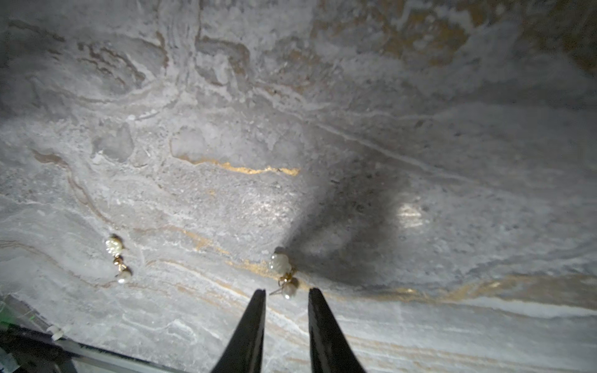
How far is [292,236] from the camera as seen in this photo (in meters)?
0.11

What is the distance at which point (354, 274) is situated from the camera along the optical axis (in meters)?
0.10

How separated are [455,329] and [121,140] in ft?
0.64

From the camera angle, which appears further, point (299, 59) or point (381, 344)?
point (381, 344)

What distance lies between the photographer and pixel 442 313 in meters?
0.10

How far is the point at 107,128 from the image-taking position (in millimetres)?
119

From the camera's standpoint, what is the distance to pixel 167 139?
110 mm

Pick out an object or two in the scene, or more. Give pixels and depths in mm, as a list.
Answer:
- earring (280, 261): 113 mm

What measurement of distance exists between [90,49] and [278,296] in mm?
159

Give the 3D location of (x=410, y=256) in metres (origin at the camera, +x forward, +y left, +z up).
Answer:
(0.094, -0.055, -0.031)

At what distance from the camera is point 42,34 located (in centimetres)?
11.3

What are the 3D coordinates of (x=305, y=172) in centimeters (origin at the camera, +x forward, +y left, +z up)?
(9.6, -0.8, 0.4)

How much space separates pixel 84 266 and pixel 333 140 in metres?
0.21

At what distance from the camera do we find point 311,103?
88 mm

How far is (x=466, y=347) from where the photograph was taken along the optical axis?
0.324 feet

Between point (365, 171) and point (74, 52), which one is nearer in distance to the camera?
point (365, 171)

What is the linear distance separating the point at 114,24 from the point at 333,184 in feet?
0.41

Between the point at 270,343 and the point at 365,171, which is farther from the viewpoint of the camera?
the point at 270,343
